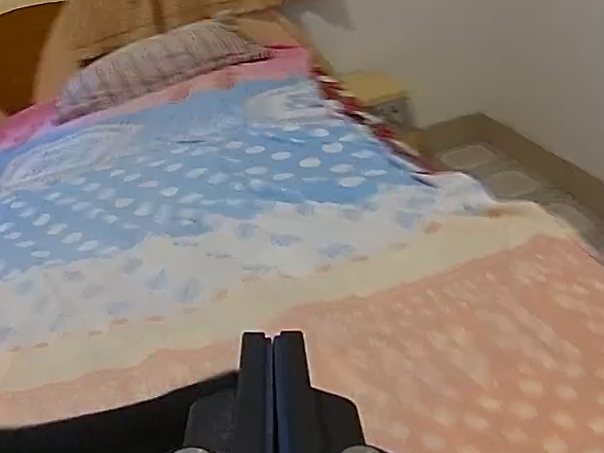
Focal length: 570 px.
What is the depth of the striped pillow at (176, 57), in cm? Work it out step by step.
Real span: about 56.4 cm
Edges: (57, 95), (242, 36)
Apparent span = sqrt((242 - 57)^2 + (95 - 36)^2) = 194 px
Distance from the camera = focal length * real span / apparent span = 570 * 56.4 / 194 = 165.7 cm
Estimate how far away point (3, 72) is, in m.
1.755
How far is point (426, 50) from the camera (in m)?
1.937
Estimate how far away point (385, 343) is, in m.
0.340
